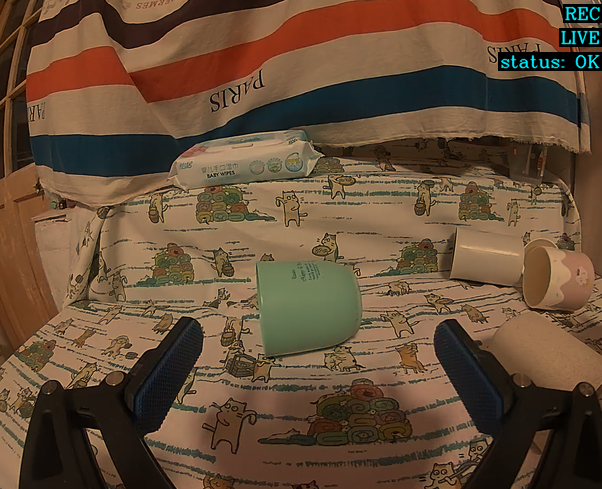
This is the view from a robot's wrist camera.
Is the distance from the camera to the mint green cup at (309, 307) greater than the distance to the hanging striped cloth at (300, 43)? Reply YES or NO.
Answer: NO
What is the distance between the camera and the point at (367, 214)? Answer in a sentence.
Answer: In this image, the depth of the point at (367, 214) is roughly 15.1 in.
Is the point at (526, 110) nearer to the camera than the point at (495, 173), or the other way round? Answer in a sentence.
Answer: Between the point at (495, 173) and the point at (526, 110), the one closer to the camera is the point at (526, 110).
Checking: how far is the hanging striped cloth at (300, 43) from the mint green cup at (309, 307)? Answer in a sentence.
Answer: The direct distance between the hanging striped cloth at (300, 43) and the mint green cup at (309, 307) works out to 15.4 in.
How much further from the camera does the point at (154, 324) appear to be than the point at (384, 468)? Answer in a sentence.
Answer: Compared with the point at (384, 468), the point at (154, 324) is farther from the lens by 7.1 in.
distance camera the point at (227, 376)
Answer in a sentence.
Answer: The camera's distance to the point at (227, 376) comes out to 8.9 in.
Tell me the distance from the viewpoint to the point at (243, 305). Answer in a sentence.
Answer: Seen from the camera, the point at (243, 305) lies at a depth of 13.8 in.
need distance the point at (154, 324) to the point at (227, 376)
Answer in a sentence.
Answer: The point at (154, 324) and the point at (227, 376) are 5.9 in apart.
